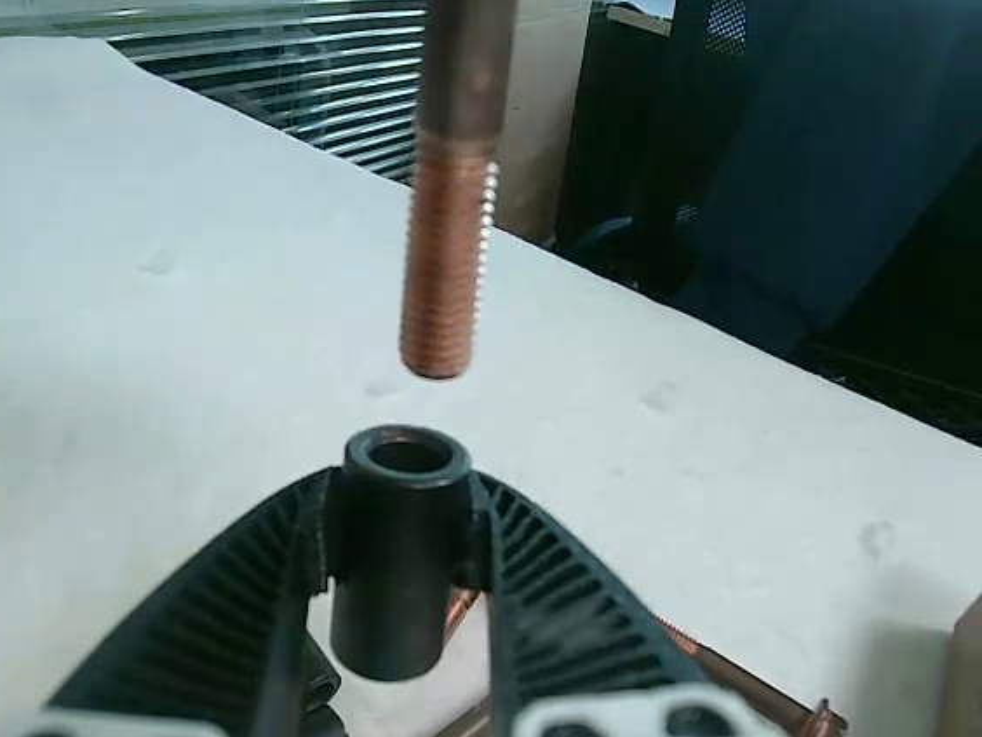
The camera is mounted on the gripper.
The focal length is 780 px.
Operator: Set the gripper width for the black sleeve: how wide is it?
Robot: 23 millimeters.
Operator: Report the depth value at the black sleeve.
Robot: 123 millimeters.
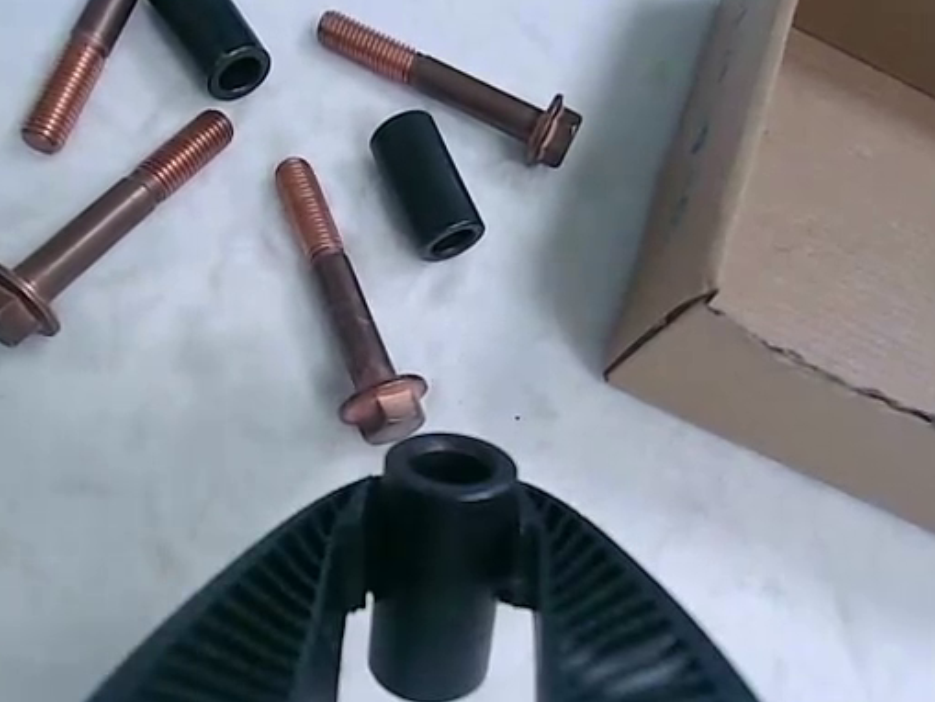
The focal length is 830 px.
Operator: Set the gripper width for the sleeve: how wide is it?
Robot: 16 millimeters.
Operator: Report the depth value at the sleeve.
Robot: 203 millimeters.
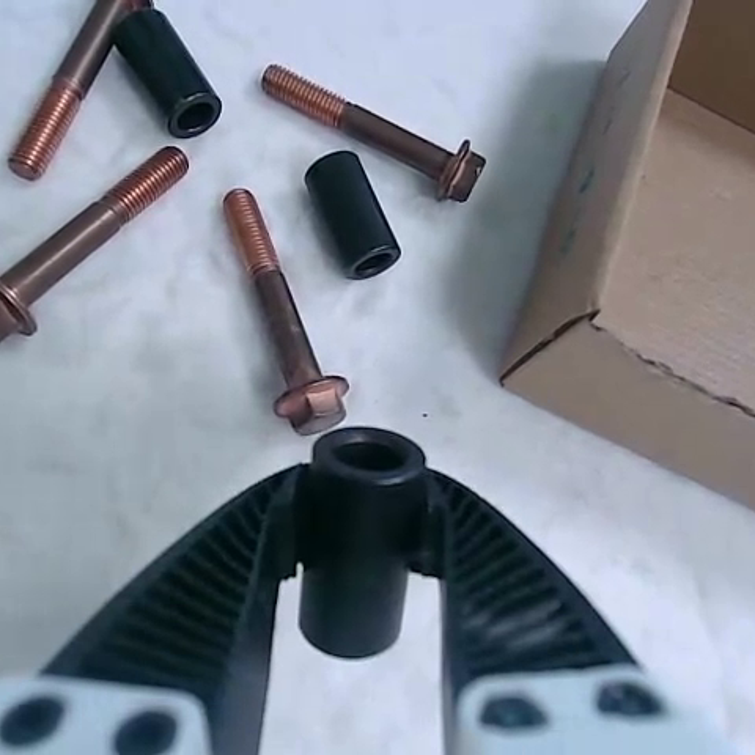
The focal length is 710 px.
Operator: Set the gripper width for the free sleeve at (354, 213): how wide is it?
Robot: 17 millimeters.
Operator: Report the depth value at the free sleeve at (354, 213).
Robot: 203 millimeters.
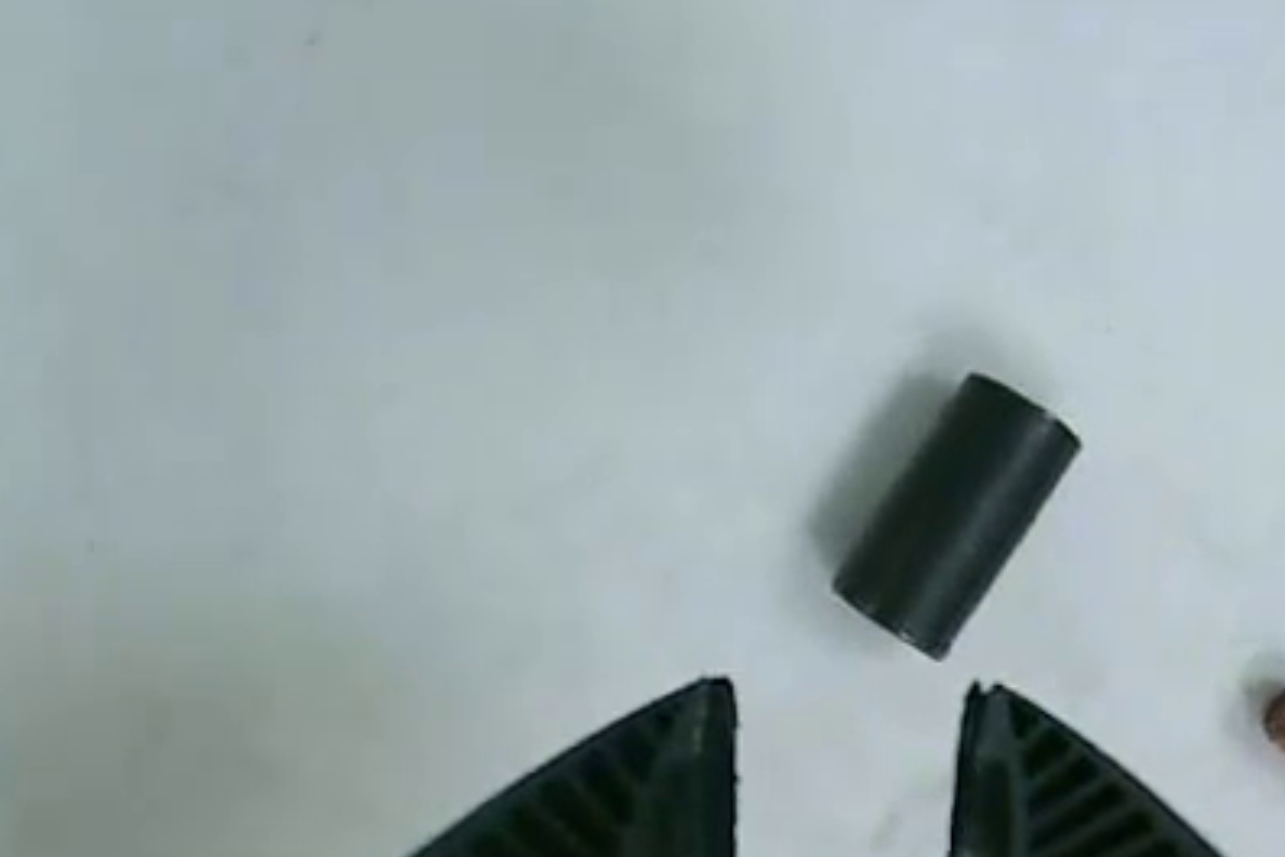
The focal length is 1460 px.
Operator: Set the gripper width for the short black cylindrical sleeve: how wide is it?
Robot: 18 millimeters.
Operator: Report the depth value at the short black cylindrical sleeve.
Robot: 187 millimeters.
